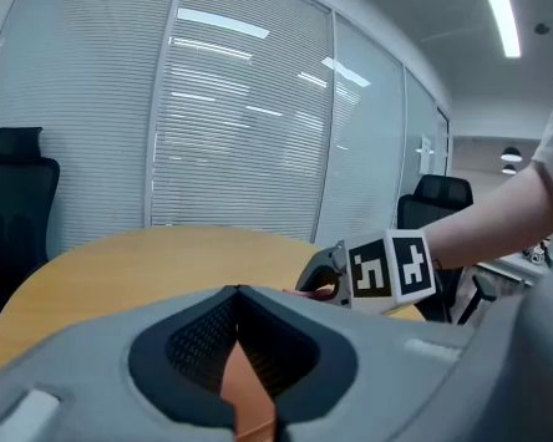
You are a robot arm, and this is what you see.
Report the depth value at pixel (x=126, y=222).
[1] 79 centimetres
[2] 149 centimetres
[3] 42 centimetres
Answer:
[1]
What's the spatial distance between pixel (x=284, y=181) and pixel (x=307, y=36)?
[1] 105 centimetres
[2] 12 centimetres
[3] 25 centimetres
[4] 51 centimetres
Answer:
[1]
For this image, determine the depth of pixel (x=338, y=42).
[1] 75 centimetres
[2] 52 centimetres
[3] 109 centimetres
Answer:
[3]
Let me check the distance from pixel (x=338, y=42) to pixel (x=370, y=103).
[1] 58 centimetres
[2] 28 centimetres
Answer:
[1]
